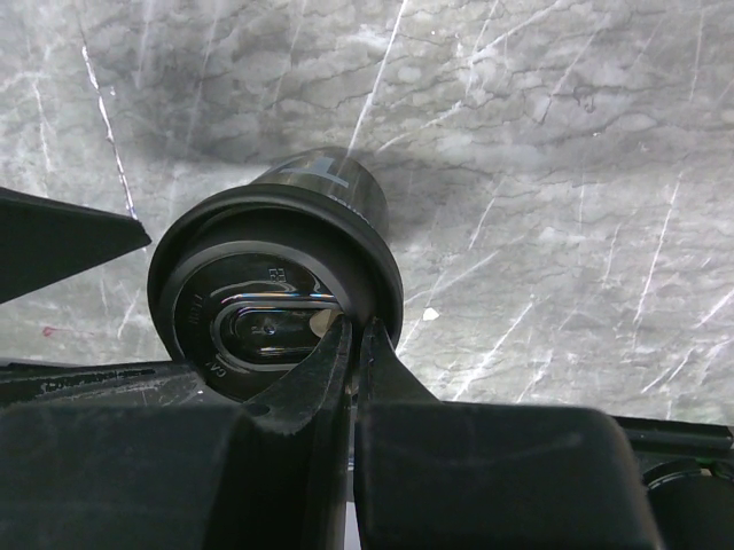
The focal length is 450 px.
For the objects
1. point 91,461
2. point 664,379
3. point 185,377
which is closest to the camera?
point 91,461

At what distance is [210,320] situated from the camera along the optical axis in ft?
0.489

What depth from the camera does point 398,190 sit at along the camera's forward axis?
0.756ft

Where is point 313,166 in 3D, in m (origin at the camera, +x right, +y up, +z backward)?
(-0.026, 0.044, -0.187)

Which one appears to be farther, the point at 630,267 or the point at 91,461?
the point at 630,267

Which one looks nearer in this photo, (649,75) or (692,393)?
(649,75)

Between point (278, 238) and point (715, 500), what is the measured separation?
31.6 centimetres

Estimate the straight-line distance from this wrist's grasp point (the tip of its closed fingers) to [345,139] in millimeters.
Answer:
109

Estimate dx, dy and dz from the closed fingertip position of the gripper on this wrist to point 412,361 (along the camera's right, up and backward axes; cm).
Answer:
(2.9, -4.0, -14.2)

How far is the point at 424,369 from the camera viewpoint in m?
0.294

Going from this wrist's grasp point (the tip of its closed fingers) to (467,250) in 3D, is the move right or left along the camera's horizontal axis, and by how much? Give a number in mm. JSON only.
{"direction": "right", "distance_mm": 55}

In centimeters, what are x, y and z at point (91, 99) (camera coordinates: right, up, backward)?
(-14.2, 8.6, -22.3)

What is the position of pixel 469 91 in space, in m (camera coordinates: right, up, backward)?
(0.042, 0.081, -0.202)

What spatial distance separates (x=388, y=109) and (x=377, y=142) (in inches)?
0.65

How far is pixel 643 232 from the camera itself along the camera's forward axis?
0.746 feet

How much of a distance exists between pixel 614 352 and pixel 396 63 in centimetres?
20.7

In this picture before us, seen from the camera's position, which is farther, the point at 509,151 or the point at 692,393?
the point at 692,393

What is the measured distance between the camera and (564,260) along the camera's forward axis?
241 mm

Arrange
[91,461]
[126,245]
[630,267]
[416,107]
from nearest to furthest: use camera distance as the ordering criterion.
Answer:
[91,461] → [126,245] → [416,107] → [630,267]

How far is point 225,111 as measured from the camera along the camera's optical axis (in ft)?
0.718

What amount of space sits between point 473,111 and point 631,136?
0.240ft

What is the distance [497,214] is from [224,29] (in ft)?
0.510

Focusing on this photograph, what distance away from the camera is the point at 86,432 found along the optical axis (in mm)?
32

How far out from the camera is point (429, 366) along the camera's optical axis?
292 mm

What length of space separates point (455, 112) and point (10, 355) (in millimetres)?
362

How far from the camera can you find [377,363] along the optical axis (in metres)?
0.101

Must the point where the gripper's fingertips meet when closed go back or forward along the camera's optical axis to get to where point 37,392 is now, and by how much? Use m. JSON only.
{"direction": "back", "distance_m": 0.040}
